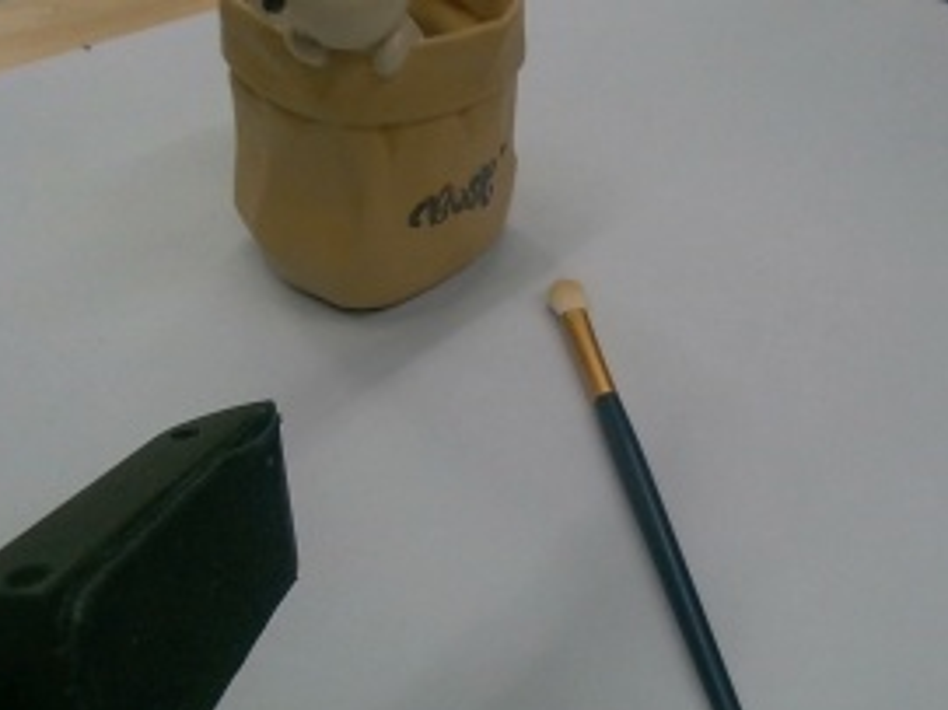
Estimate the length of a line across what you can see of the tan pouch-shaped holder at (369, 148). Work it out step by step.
Physical size ≈ 7.6 cm
Opposite edges: (236, 155), (512, 155)
Size in the image = 512 − 236 = 276 px
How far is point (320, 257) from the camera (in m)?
0.209
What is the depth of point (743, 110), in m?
0.336
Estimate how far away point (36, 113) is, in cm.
26.6
